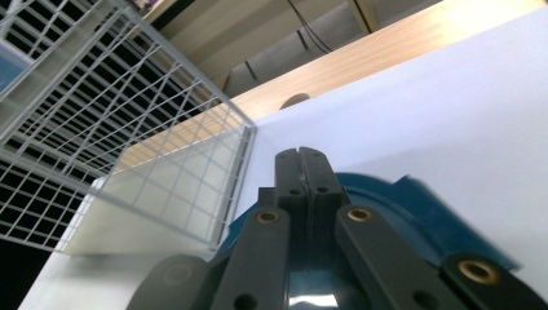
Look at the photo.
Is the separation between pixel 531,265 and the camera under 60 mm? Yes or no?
No.

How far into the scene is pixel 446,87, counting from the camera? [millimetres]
The depth of pixel 446,87 is 221 mm.

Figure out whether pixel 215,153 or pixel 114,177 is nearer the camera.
Of pixel 114,177 and pixel 215,153, nearest the camera position is pixel 215,153.

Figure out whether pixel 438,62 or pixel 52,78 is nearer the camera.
Looking at pixel 52,78 and pixel 438,62, what sits nearer the lens is pixel 52,78.

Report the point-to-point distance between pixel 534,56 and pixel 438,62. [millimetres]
The distance of pixel 534,56 from pixel 438,62 is about 61 mm.

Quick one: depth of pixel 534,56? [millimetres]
Measured from the camera, pixel 534,56 is 192 mm away.

